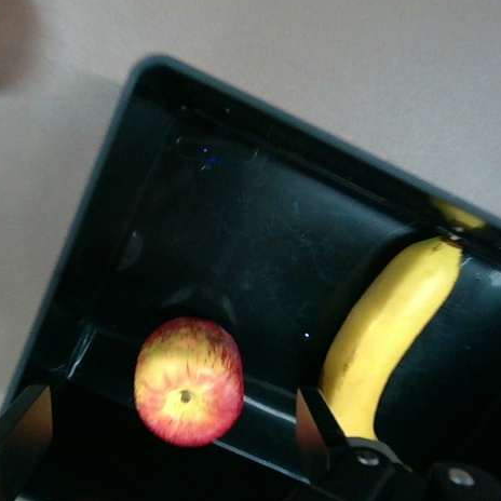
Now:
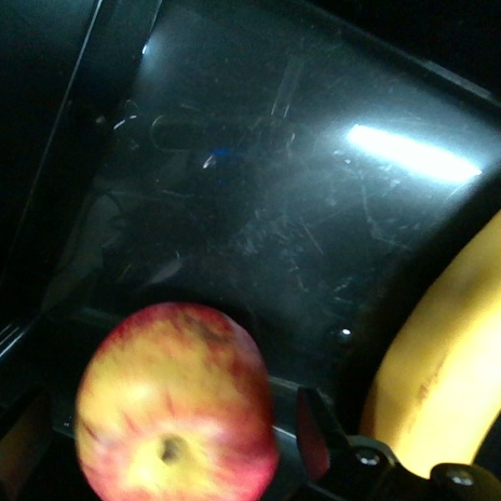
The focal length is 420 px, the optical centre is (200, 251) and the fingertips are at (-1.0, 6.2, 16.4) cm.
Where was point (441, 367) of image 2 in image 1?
[354, 352]
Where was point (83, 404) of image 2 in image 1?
[140, 370]
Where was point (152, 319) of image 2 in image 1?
[179, 326]
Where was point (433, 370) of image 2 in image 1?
[350, 354]
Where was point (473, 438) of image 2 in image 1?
[373, 395]
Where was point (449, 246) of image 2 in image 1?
[364, 282]
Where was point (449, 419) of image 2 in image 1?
[359, 383]
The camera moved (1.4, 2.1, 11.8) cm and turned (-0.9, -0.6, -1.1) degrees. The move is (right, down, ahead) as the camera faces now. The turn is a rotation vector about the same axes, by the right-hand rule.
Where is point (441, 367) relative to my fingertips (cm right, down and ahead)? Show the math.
In image 1: (354, 352)
Lens distortion: small
Without the rotation = (354, 352) rotated by (0.9, 0.6, 1.1) degrees = (357, 348)
Parallax in x = 357 − 441 = -84 px
Pixels from centre = 357 − 200 = 157 px
Depth = (focal length × move right − pixels from centre × move ahead) / parallax = (420 × 1.4 − 157 × 11.8) / (-84) = (588 − 1852.6) / (-84) = -1264.6 / (-84) = 15.1 cm
Right of the camera = (x − centre x) × depth / focal length = (441 − 200) × 15.1 / 420 = 8.7 cm
Down from the camera = (y − centre y) × depth / focal length = (367 − 251) × 15.1 / 420 = 4.2 cm
Offset = (right, down, depth) − fingertips = (8.7, 4.2, 15.1) − (-1.0, 6.2, 16.4) = (9.7, -2.0, -1.3) cm
Between the fingers? no
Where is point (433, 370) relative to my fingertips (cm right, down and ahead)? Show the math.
In image 1: (350, 354)
Lens distortion: small
Without the rotation = (350, 354) rotated by (0.9, 0.6, 1.1) degrees = (352, 350)
Parallax in x = 352 − 433 = -81 px
Pixels from centre = 352 − 200 = 152 px
Depth = (focal length × move right − pixels from centre × move ahead) / parallax = (420 × 1.4 − 152 × 11.8) / (-81) = (588 − 1793.6) / (-81) = -1205.6 / (-81) = 14.9 cm
Right of the camera = (x − centre x) × depth / focal length = (433 − 200) × 14.9 / 420 = 8.3 cm
Down from the camera = (y − centre y) × depth / focal length = (370 − 251) × 14.9 / 420 = 4.2 cm
Offset = (right, down, depth) − fingertips = (8.3, 4.2, 14.9) − (-1.0, 6.2, 16.4) = (9.3, -2.0, -1.5) cm
Between the fingers? no
